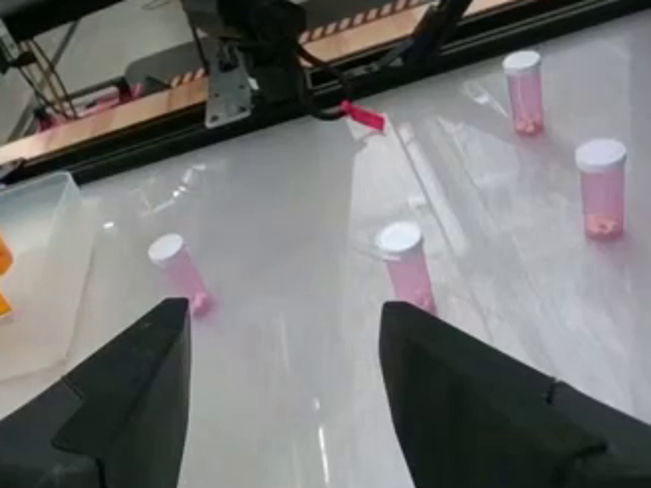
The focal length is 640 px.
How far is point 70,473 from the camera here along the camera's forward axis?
0.052m

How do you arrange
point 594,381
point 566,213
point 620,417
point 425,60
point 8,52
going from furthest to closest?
1. point 8,52
2. point 425,60
3. point 566,213
4. point 594,381
5. point 620,417

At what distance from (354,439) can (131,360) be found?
12.04 inches

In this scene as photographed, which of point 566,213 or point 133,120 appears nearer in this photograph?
point 566,213

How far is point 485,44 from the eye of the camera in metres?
0.630

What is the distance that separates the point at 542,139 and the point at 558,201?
75 mm

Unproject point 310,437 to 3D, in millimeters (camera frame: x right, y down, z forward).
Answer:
(-10, 110, 374)

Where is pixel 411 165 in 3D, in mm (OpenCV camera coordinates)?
(68, -65, 539)

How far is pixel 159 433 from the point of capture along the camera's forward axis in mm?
79

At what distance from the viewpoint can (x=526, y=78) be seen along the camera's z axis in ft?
1.639

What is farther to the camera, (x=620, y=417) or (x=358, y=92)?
(x=358, y=92)

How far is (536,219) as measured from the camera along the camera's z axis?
458 millimetres

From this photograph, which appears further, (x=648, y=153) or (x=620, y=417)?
(x=648, y=153)

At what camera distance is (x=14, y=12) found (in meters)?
0.851

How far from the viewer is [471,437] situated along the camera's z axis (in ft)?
0.259

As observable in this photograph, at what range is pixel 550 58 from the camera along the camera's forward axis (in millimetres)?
607

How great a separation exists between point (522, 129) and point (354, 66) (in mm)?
209

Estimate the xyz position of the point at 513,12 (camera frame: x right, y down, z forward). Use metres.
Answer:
(0.182, -0.229, 0.657)

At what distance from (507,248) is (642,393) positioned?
0.407 ft

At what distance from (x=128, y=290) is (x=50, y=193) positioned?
13.0cm

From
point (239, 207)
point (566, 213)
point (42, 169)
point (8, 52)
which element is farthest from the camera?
point (8, 52)

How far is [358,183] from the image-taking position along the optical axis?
0.539 metres

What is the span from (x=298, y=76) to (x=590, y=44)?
264mm
